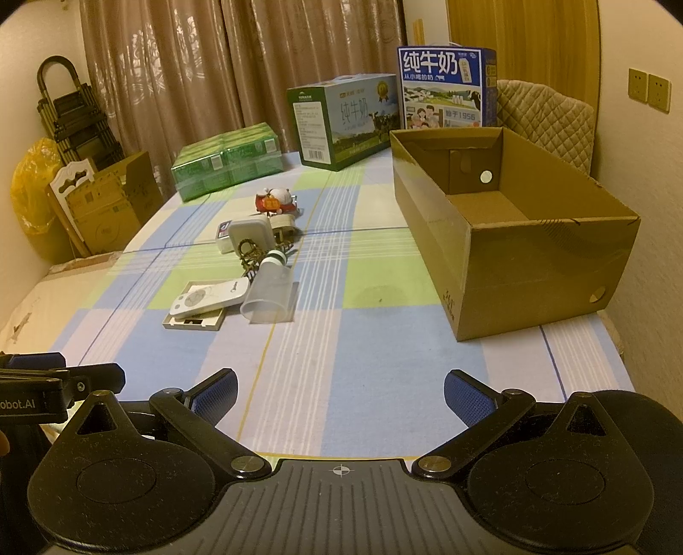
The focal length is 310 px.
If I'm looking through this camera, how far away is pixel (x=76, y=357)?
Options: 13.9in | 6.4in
13.9in
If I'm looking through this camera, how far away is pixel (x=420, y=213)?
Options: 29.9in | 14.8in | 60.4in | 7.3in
14.8in
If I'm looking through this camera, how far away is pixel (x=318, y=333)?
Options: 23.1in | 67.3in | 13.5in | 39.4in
13.5in
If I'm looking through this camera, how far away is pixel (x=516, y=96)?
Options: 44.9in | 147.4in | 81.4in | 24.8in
24.8in
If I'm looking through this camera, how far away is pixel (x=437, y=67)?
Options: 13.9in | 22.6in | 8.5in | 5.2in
22.6in
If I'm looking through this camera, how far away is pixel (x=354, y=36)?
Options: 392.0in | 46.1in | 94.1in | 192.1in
46.1in
